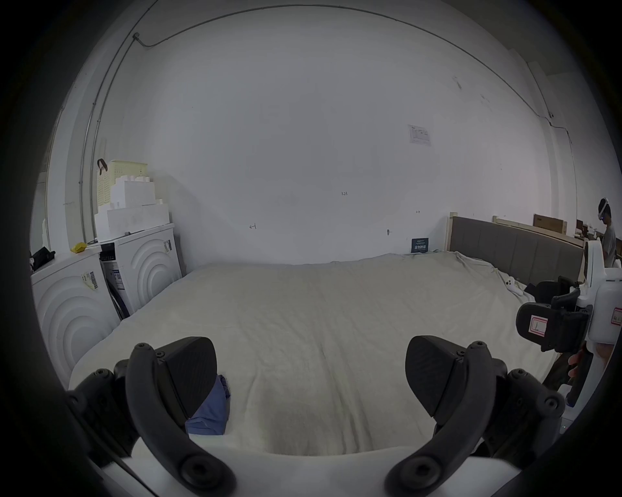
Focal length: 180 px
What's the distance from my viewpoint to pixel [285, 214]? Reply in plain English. I'd say 1.24 m.
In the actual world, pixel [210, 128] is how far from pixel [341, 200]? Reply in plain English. I get 1.13 m.
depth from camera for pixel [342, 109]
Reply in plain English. That's 1.07 m.
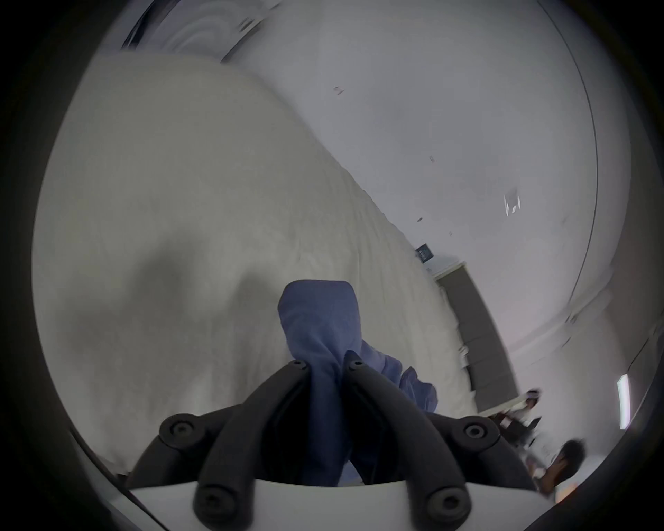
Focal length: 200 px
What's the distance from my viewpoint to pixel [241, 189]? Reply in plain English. I'd say 0.26 m.
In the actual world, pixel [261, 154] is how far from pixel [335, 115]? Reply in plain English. I get 0.80 m.
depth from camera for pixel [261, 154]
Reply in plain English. That's 0.35 m.
